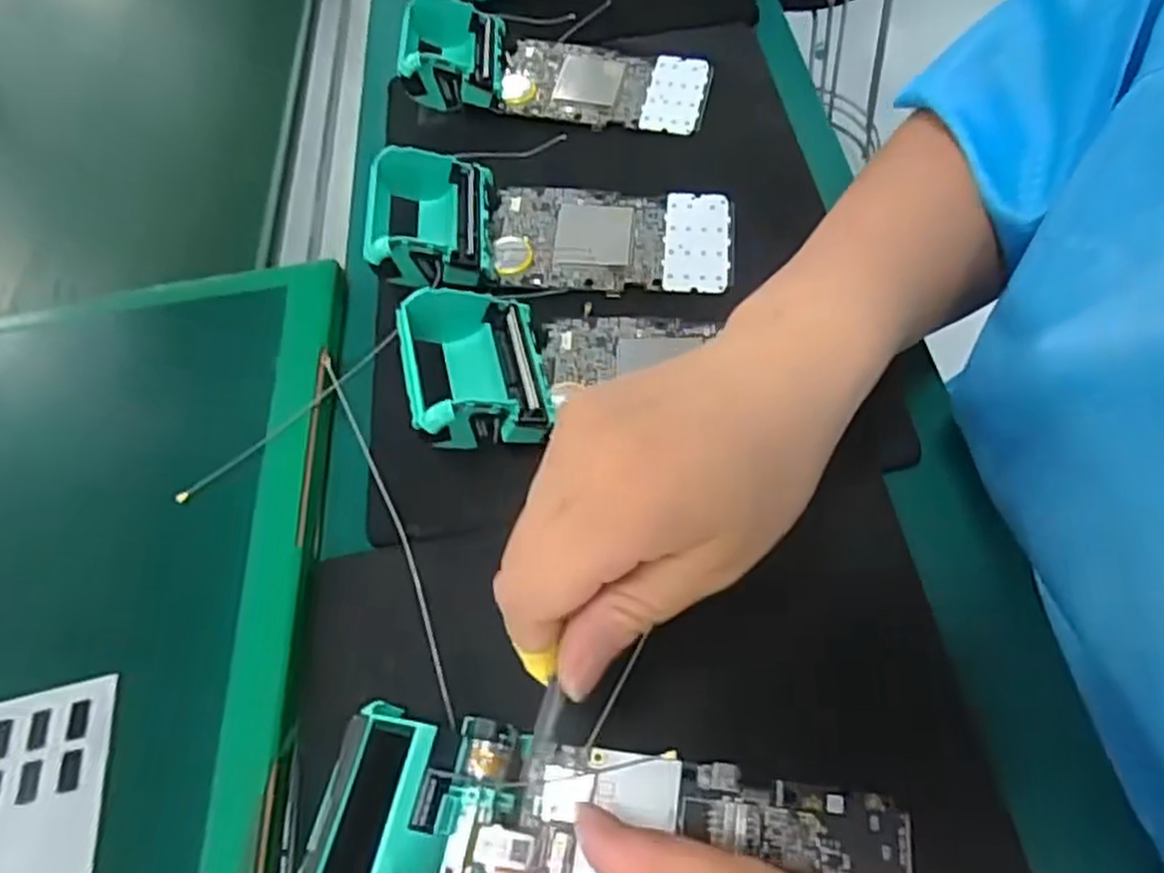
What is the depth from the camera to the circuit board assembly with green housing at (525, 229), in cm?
39.8
